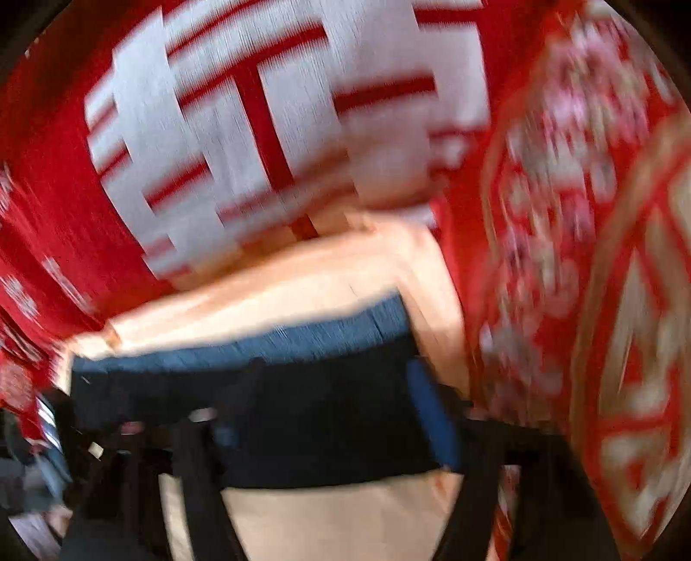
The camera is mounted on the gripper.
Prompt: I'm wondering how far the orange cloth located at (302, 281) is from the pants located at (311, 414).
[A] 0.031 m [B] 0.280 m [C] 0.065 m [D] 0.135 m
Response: D

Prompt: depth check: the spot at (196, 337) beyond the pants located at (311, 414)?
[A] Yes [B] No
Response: A

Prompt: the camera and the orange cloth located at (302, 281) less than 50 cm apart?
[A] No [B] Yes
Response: B

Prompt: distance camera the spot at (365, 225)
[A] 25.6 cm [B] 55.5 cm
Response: A

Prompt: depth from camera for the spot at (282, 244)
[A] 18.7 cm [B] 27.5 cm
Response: B

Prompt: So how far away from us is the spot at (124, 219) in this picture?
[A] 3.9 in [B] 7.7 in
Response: B

